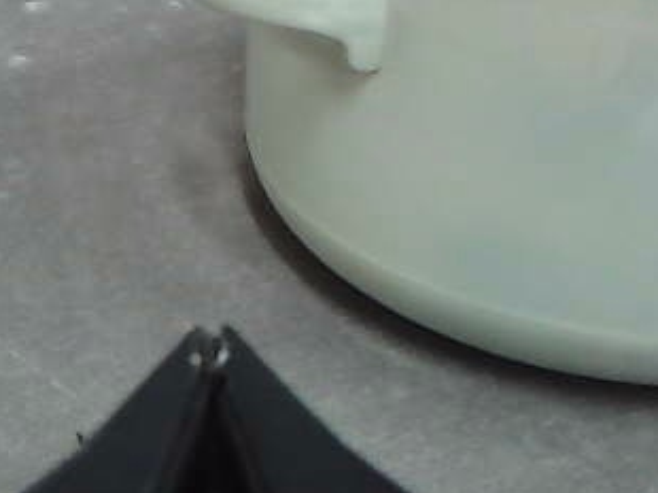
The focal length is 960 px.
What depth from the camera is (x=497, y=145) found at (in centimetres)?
24.3

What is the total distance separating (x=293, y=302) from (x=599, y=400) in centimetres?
9.8

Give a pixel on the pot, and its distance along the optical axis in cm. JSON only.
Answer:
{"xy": [535, 166], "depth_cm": 24.1}

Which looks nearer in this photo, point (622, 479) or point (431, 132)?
point (431, 132)

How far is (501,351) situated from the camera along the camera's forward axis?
0.936 feet

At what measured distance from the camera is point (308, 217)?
12.01 inches

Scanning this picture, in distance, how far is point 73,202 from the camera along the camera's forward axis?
0.371 meters

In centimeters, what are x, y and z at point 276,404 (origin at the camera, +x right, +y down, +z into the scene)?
(-0.6, 1.7, 10.7)

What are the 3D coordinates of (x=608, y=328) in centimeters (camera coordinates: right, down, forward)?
(7.1, 2.0, 26.1)

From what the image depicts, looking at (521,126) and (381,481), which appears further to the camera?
(521,126)

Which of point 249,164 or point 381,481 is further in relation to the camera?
point 249,164

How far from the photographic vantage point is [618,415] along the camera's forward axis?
0.963ft

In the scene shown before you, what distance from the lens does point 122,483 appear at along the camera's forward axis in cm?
8.9

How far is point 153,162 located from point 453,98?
0.611ft

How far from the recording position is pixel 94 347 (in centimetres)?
30.7

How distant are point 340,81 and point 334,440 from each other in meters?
0.174

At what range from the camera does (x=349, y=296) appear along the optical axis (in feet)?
1.085

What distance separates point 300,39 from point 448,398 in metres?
0.114
